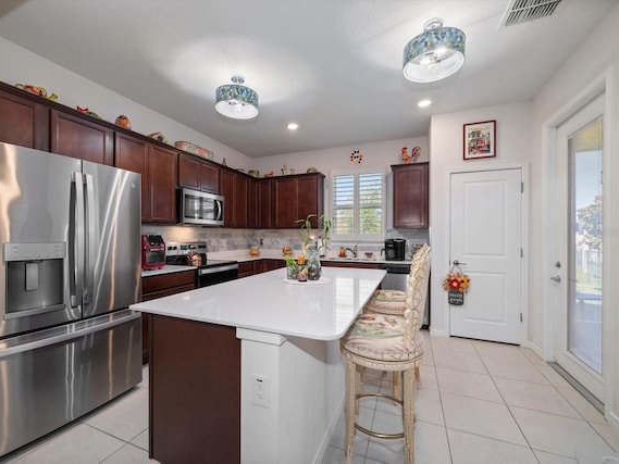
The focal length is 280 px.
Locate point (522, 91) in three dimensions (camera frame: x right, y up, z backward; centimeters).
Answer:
(221, 146, -305)

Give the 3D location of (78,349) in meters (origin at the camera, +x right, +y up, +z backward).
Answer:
(-1.52, -0.77, -1.81)

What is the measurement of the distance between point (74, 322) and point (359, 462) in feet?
6.42

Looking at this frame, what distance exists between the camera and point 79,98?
8.54 feet

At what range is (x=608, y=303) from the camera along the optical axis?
77.5 inches

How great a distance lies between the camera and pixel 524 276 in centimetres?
326

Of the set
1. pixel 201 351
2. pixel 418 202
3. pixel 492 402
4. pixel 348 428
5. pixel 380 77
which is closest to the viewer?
pixel 201 351

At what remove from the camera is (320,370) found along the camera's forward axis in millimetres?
1588

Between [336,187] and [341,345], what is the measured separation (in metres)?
3.60

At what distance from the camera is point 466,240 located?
350 centimetres

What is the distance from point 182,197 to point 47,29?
1.74 meters

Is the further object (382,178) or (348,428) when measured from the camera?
(382,178)

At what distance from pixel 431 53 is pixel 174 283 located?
292 centimetres

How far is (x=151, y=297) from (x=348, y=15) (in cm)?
277

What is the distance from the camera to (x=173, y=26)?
2.00m

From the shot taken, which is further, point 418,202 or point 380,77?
point 418,202

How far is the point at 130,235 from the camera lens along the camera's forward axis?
7.19 feet

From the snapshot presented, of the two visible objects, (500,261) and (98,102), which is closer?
(98,102)

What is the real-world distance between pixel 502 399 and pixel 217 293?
2.28m

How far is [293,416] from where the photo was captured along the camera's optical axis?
1239 millimetres

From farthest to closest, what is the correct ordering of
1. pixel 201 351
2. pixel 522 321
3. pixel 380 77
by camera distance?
pixel 522 321
pixel 380 77
pixel 201 351

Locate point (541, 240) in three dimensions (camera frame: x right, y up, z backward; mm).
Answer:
(2341, -88, -2984)

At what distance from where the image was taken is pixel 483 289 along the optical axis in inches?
136
